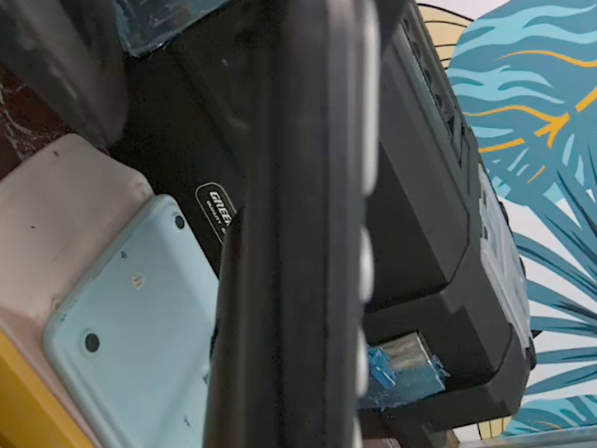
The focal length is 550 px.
- Which is nearest the camera out of pixel [9, 374] and pixel [486, 317]?
- Pixel [9, 374].
- Who's farther from the camera here, pixel [114, 110] or pixel [505, 76]?
- Pixel [505, 76].
- please estimate depth for pixel [113, 328]
- 0.261 meters.
- Compute the depth of pixel [551, 260] in camera coordinates.
- 0.677 meters.
- how about pixel [568, 152], is it farther than 0.3 meters from the camera
Write 1 for yes and 0 for no.
- 1
- need distance pixel [486, 317] to pixel [505, 76]
- 0.327 meters.
